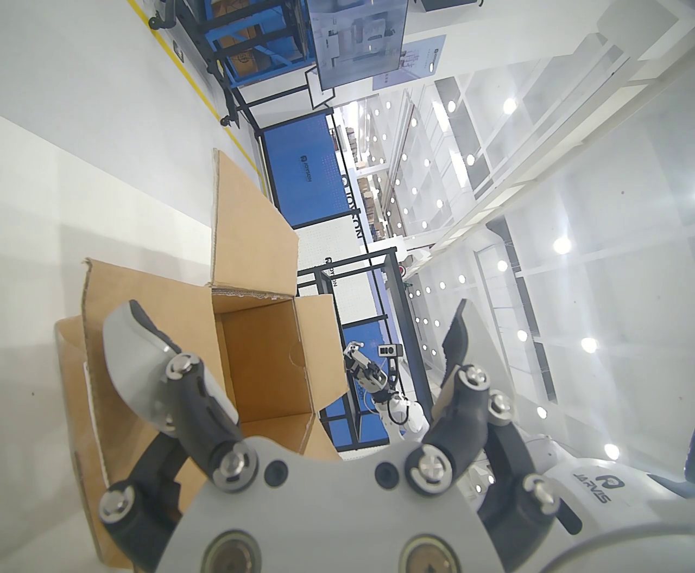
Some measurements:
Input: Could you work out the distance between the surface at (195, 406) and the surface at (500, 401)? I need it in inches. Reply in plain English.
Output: Measured point to point, the surface at (195, 406) and the surface at (500, 401) are 3.6 in apart.
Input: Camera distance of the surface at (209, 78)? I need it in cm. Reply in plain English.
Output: The surface at (209, 78) sits 222.2 cm from the camera.
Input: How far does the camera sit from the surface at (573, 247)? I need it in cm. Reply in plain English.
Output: The estimated depth of the surface at (573, 247) from the camera is 372.6 cm.
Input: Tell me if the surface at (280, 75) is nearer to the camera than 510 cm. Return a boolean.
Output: True
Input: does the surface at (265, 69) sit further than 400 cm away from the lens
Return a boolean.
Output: False
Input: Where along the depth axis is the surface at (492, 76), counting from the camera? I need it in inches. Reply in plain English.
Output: The camera sees the surface at (492, 76) at a depth of 146.3 in.
